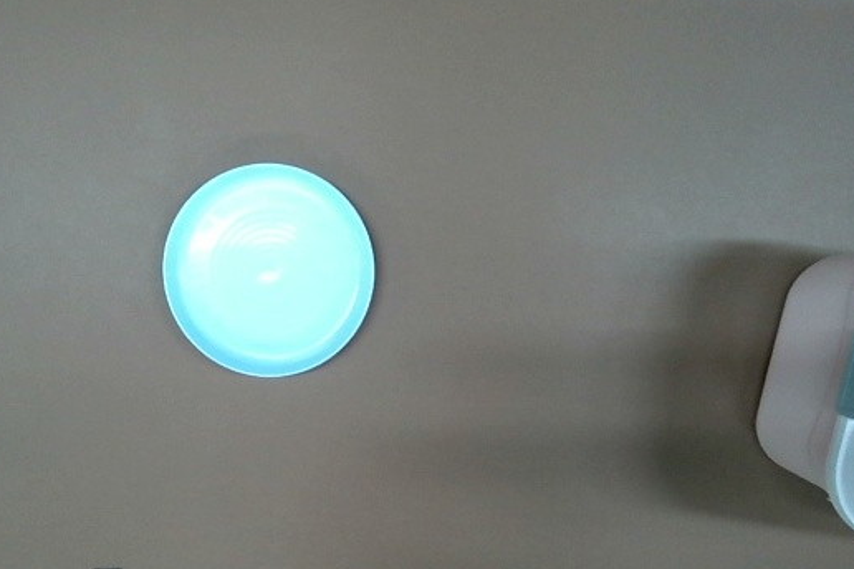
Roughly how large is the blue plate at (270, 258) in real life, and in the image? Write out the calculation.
True span ~ 18.5 cm
Edges: (268, 164), (268, 376)
Span in the image = 376 - 164 = 212 px
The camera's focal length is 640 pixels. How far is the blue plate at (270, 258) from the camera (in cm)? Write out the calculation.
Distance = focal length * true span / span in the image = 640 * 18.5 / 212 = 55.8 cm
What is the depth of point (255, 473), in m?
0.605
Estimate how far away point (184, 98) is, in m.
0.560
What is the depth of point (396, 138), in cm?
56.3
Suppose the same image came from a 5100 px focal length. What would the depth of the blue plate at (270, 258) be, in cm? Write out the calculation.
Distance = focal length * true span / span in the image = 5100 * 18.5 / 212 = 445.0 cm
